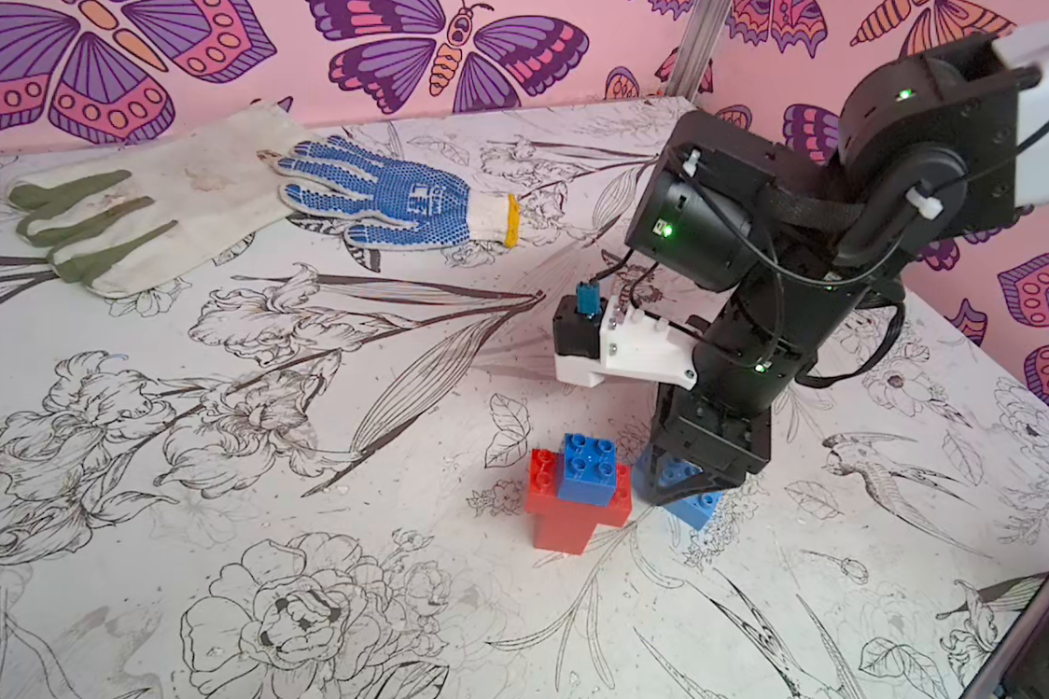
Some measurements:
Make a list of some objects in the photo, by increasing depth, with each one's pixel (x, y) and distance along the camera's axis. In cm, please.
- blue toy block: [589, 475], 36.1 cm
- red toy block: [565, 526], 38.8 cm
- beige and green glove: [133, 220], 47.6 cm
- blue glove: [373, 201], 57.6 cm

